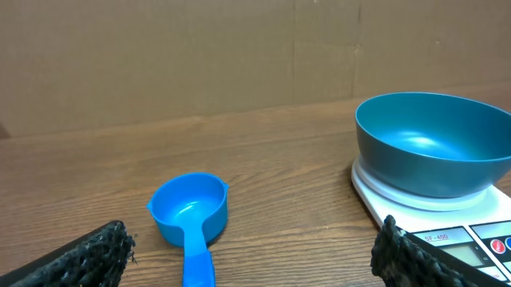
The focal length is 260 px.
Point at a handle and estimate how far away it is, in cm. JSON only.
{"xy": [197, 269], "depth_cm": 21.3}
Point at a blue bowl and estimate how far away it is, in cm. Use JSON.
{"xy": [433, 136], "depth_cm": 35.3}
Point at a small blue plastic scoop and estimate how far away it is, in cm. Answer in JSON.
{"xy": [187, 206], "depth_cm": 33.0}
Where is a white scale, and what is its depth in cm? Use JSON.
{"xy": [461, 223], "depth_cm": 26.4}
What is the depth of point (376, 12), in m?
0.544
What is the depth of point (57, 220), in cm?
34.2
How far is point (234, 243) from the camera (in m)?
0.290
